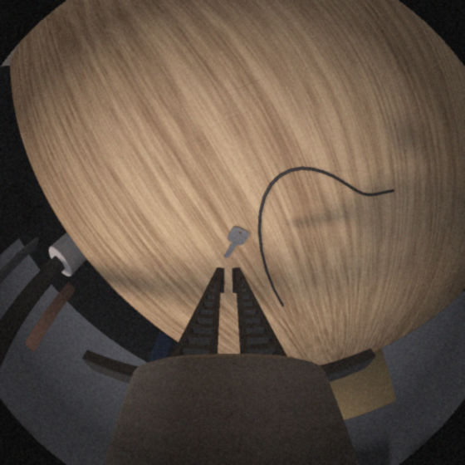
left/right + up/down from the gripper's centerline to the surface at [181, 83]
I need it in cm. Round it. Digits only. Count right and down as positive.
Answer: (-5, -17)
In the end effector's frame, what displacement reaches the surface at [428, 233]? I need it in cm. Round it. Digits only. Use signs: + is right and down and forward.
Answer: (35, -1, 4)
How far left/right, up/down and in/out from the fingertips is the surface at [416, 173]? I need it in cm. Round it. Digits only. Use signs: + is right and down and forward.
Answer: (25, -10, 3)
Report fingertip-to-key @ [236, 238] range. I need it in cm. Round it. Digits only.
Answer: 8
